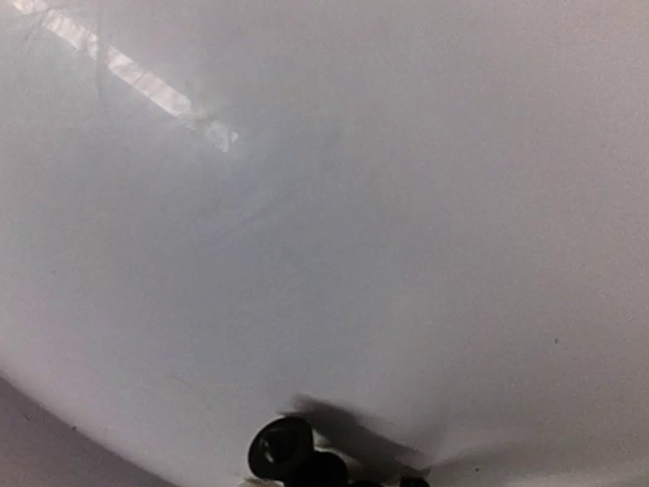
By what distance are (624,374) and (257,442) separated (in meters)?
0.060

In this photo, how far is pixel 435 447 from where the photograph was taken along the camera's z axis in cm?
7.6

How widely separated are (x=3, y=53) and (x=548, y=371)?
0.082m

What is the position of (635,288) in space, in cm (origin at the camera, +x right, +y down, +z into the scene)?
(3.7, 0.5, 4.5)

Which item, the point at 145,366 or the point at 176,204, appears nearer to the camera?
the point at 176,204

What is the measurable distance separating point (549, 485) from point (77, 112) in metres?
0.110

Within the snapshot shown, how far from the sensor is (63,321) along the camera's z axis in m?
0.073

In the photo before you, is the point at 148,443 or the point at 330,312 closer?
the point at 330,312

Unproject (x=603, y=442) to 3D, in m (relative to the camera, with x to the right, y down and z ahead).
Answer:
(0.052, 0.037, 0.068)

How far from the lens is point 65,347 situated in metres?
0.079

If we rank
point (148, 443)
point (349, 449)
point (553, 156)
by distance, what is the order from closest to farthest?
point (553, 156)
point (349, 449)
point (148, 443)

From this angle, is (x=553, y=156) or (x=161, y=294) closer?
(x=553, y=156)

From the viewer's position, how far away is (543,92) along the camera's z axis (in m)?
0.034

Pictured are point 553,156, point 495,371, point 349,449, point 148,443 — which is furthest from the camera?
point 148,443

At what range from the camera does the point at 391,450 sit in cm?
7.9

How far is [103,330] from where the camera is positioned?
0.072 metres

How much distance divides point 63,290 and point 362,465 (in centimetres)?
6.6

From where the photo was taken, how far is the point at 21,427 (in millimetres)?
103

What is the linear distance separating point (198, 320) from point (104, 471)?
0.089 metres

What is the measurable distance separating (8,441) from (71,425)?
0.075 feet

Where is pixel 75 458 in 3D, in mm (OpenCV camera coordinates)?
(-75, 62, 109)

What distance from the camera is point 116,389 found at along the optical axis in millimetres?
86

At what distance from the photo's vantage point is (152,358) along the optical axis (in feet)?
0.243
